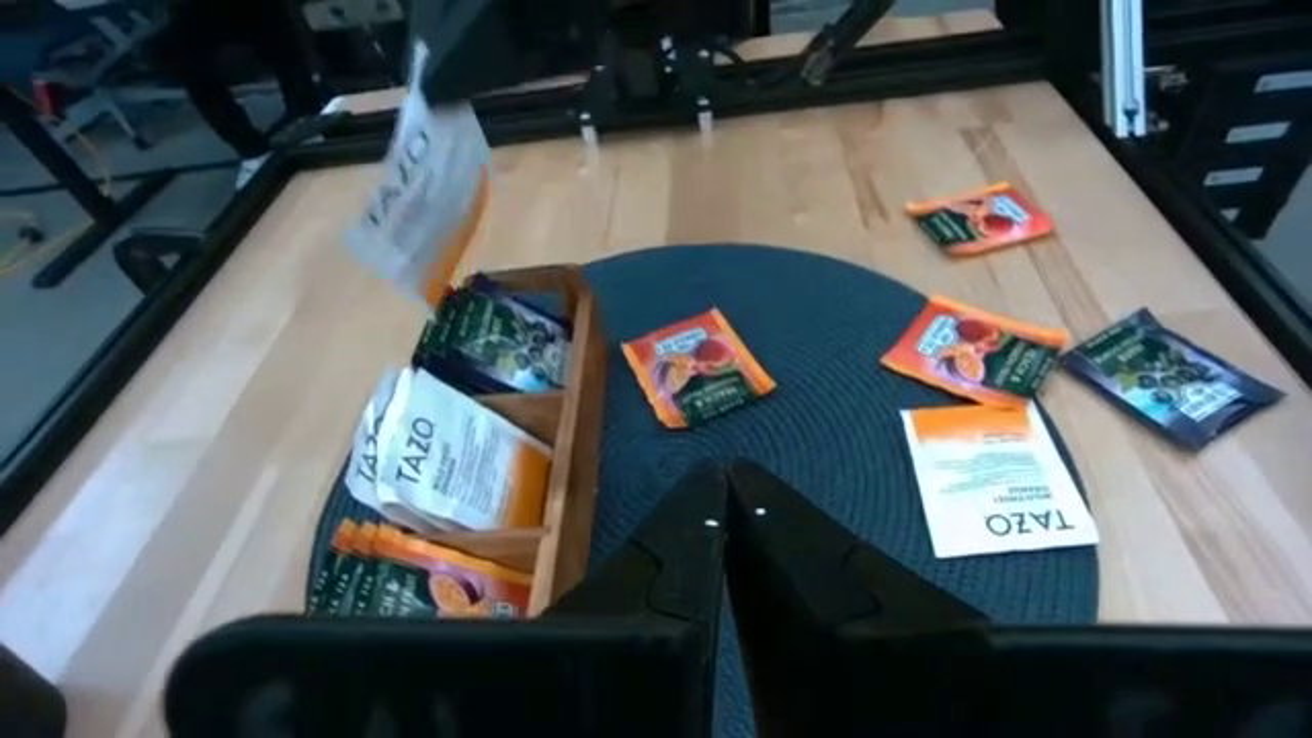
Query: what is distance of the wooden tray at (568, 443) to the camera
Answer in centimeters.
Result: That's 30.6 cm.
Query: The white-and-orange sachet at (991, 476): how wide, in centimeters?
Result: Somewhere near 6.8 cm.
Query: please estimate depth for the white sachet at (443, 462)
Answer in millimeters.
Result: Close to 293 mm.
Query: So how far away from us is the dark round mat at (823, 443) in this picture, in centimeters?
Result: Depth: 34.0 cm.
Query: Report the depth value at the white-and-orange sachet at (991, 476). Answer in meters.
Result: 0.309 m.
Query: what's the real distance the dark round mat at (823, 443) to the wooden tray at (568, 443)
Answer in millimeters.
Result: Roughly 130 mm.
